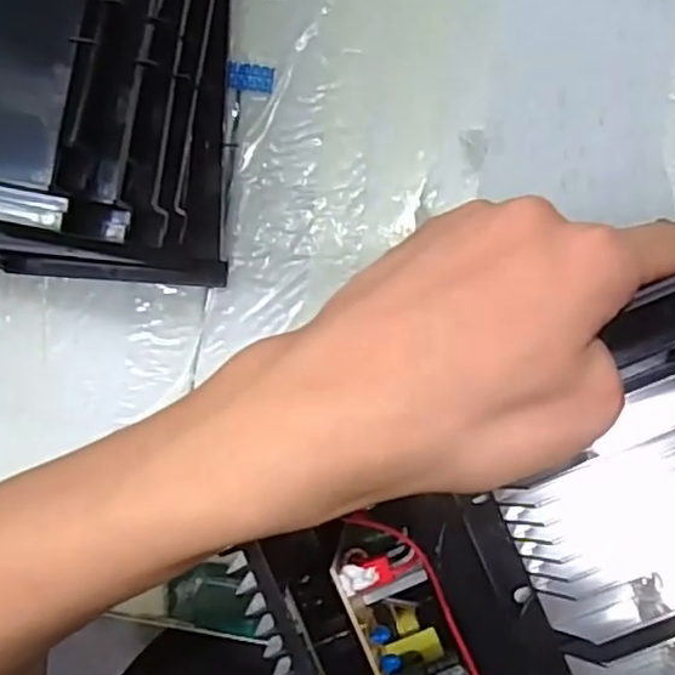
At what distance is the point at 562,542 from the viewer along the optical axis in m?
0.238

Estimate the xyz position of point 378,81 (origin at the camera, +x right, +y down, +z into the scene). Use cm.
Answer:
(1.9, -11.7, 33.1)

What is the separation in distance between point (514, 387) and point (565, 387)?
1.4 centimetres

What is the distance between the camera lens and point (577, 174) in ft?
1.061

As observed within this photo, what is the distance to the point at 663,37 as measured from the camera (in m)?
0.317

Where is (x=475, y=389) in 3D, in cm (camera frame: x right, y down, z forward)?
(3.3, 1.2, 17.1)

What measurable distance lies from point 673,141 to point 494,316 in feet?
0.663

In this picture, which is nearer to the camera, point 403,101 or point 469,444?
point 469,444

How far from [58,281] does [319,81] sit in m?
0.155

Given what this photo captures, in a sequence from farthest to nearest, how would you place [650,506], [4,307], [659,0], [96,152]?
1. [4,307]
2. [659,0]
3. [96,152]
4. [650,506]

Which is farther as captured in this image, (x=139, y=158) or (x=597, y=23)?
(x=597, y=23)

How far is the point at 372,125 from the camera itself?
0.332 m

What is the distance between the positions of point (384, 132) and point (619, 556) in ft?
0.667

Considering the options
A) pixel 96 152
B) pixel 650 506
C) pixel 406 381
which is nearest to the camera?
pixel 406 381

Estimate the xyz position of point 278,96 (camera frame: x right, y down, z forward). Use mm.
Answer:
(-27, -112, 337)

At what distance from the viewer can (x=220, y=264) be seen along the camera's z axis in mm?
337

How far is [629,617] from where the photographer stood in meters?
0.232

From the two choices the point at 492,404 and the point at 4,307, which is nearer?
the point at 492,404

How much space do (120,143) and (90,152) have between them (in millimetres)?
12

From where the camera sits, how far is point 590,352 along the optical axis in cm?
17.9

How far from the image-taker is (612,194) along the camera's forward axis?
0.322 m

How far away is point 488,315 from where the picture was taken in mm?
173

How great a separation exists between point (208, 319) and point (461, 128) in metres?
0.147
